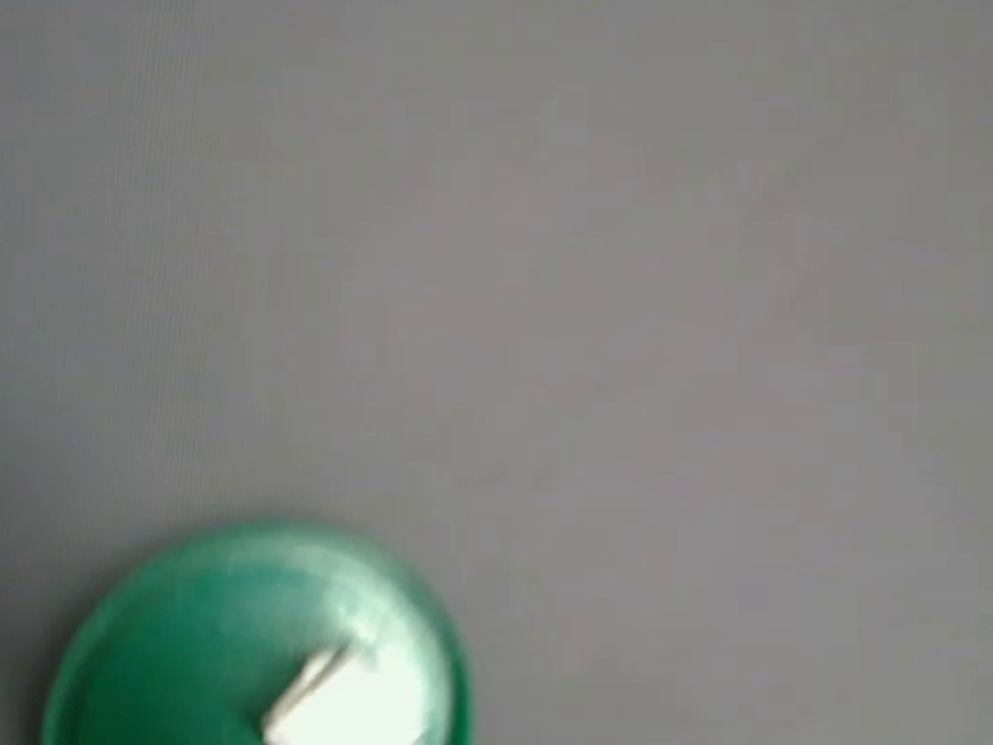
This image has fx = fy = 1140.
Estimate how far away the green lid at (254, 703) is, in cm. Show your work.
Actual size ≈ 9.0 cm
Edge pixels: (47, 703), (471, 703)
Apparent size = 471 - 47 = 424 px
Distance from the camera = focal length × actual size / apparent size = 1140 × 9.0 / 424 = 24.2 cm
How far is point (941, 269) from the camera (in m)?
0.30
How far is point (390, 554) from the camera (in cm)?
26.0
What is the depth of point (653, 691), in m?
0.29
